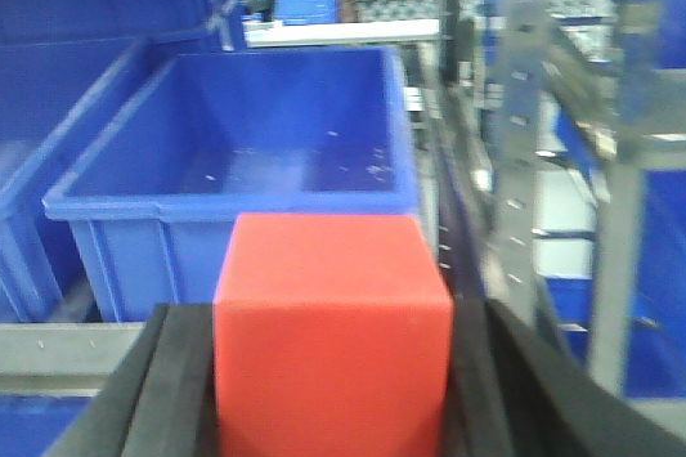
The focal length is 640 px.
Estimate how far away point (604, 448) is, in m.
0.069
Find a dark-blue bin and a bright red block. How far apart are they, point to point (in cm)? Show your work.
Dark-blue bin: pixel (225, 135), depth ≈ 103.4 cm
Bright red block: pixel (333, 305), depth ≈ 8.5 cm
Offset in the image plane ≈ 18.0 cm
Depth offset = 103.4 − 8.5 = 94.9 cm
Straight-line distance = √(offset in the image plane² + depth offset²) = √(18.0² + 94.9²) = 96.6 cm
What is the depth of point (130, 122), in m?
0.798
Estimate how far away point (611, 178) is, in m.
0.730
